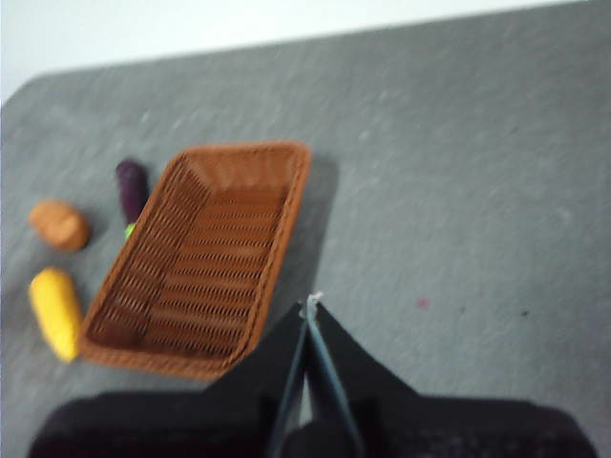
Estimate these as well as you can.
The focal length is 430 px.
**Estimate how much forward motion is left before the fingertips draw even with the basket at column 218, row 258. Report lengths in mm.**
346 mm

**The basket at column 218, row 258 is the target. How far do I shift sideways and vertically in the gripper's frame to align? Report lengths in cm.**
left 11.1 cm / down 14.5 cm

